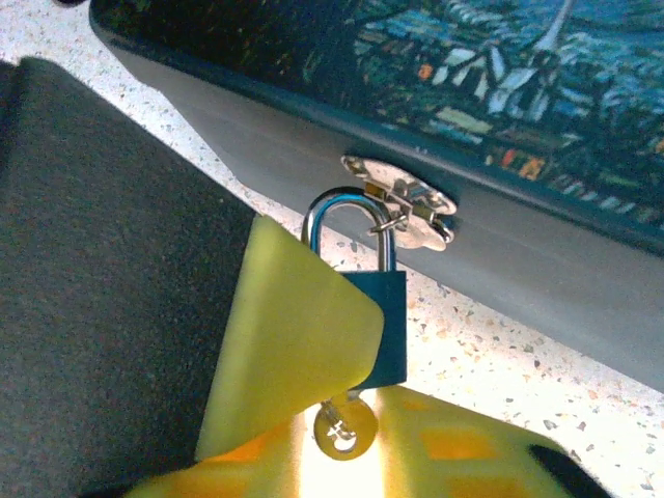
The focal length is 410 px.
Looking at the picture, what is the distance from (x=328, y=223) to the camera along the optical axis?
17.0cm

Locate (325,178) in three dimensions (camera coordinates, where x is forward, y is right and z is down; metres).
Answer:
(0.108, -0.002, -0.020)

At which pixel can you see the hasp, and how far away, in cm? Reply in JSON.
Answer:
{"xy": [405, 202], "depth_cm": 8.1}

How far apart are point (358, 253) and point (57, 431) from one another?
0.444 feet

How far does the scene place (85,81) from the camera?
0.790 feet

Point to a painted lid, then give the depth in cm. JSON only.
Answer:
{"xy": [498, 93], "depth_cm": 6.3}

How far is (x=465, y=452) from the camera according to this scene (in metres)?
0.073

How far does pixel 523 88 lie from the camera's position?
0.062 m

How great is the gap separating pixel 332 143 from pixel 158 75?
0.050 metres

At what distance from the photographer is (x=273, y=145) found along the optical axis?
0.104 meters

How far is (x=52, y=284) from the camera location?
0.138 feet

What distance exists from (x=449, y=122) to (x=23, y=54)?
0.319m

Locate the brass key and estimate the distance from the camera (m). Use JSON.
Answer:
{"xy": [344, 431], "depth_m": 0.088}

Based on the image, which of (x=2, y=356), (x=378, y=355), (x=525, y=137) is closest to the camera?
(x=2, y=356)

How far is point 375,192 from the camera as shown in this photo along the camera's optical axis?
8.4cm

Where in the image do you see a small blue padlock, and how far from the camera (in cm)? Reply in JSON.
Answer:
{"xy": [389, 316], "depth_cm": 8.5}

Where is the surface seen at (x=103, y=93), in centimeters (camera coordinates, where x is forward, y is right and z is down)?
(23.4, -13.4, -9.3)

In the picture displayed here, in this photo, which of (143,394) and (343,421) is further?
(343,421)

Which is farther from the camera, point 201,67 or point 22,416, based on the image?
point 201,67

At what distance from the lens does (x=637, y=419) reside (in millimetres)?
132

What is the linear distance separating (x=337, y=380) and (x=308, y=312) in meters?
0.019
